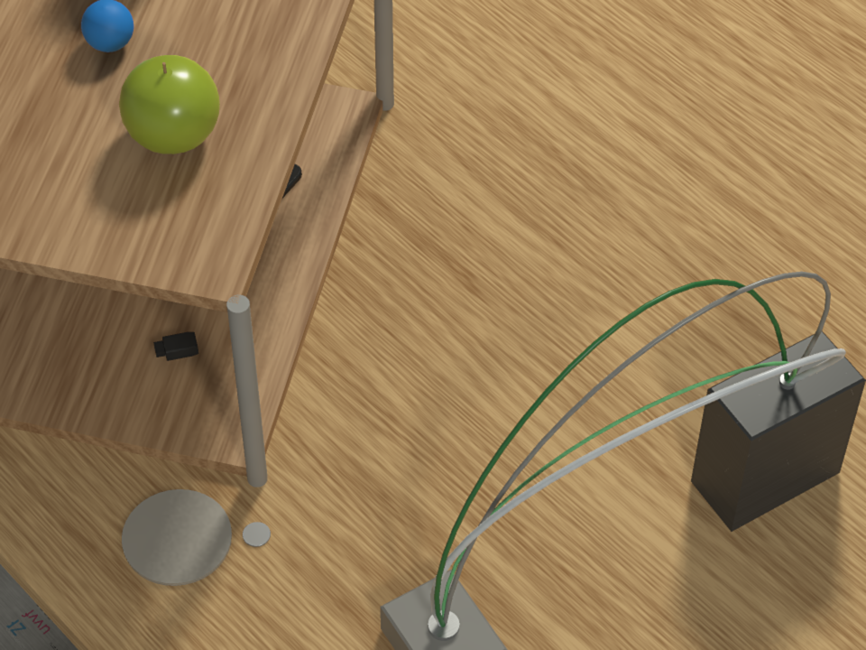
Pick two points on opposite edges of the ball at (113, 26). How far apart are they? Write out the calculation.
True size ~ 4.1 cm
Endpoints: (81, 26), (133, 26)
Size in pixels = 133 - 81 = 52 px
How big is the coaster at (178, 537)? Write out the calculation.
True size ~ 9.0 cm
Endpoints: (122, 537), (231, 537)
Size in pixels = 231 - 122 = 109 px
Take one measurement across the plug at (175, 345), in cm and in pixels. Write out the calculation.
True size ~ 3.5 cm
Endpoints: (155, 350), (195, 342)
Size in pixels = sqrt((195 - 155)**2 + (350 - 342)**2) = 41 px
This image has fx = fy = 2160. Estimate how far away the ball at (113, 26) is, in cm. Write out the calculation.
Distance from the camera = focal length * true size / size in pixels = 2160 * 4.1 / 52 = 170.3 cm
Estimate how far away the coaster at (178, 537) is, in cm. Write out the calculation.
Distance from the camera = focal length * true size / size in pixels = 2160 * 9.0 / 109 = 178.3 cm
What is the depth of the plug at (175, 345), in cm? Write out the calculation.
Distance from the camera = focal length * true size / size in pixels = 2160 * 3.5 / 41 = 184.4 cm
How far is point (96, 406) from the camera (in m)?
1.850
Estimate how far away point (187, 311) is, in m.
1.912
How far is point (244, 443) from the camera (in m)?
1.773
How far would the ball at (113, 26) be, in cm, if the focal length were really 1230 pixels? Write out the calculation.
Distance from the camera = focal length * true size / size in pixels = 1230 * 4.1 / 52 = 97.0 cm
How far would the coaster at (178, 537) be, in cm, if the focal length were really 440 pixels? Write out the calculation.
Distance from the camera = focal length * true size / size in pixels = 440 * 9.0 / 109 = 36.3 cm
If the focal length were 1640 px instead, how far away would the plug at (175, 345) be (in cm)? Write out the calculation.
Distance from the camera = focal length * true size / size in pixels = 1640 * 3.5 / 41 = 140.0 cm
